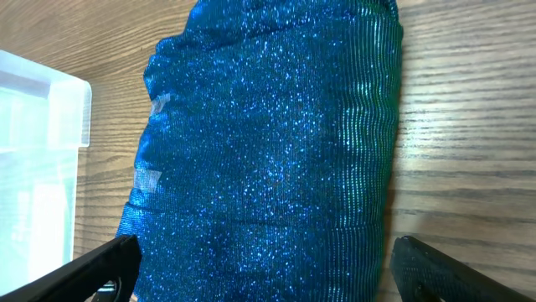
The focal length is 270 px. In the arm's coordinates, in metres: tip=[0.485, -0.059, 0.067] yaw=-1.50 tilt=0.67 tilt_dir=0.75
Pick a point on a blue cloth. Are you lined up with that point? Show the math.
Blue cloth: pixel (254, 213)
Where the gripper would land if lowered vertically: (290, 235)
Gap right in the picture: about -0.016 m
Gap up in the picture: about 0.008 m
Picture right, in the arm's axes = (cos(yaw), sin(yaw)) = (cos(-1.50), sin(-1.50)) = (0.071, -0.997)
Picture up, in the arm's axes = (-sin(yaw), cos(yaw)) = (0.997, 0.071)
Move = gap right * picture right + gap up * picture up = -0.016 * (0.071, -0.997) + 0.008 * (0.997, 0.071) = (0.007, 0.017) m
New position = tip + move = (0.485, -0.059) + (0.007, 0.017) = (0.492, -0.042) m
Distance to move = sqrt(0.007^2 + 0.017^2) = 0.018 m
Lined up (within 0.02 m)? 0.018 < 0.02, so yes
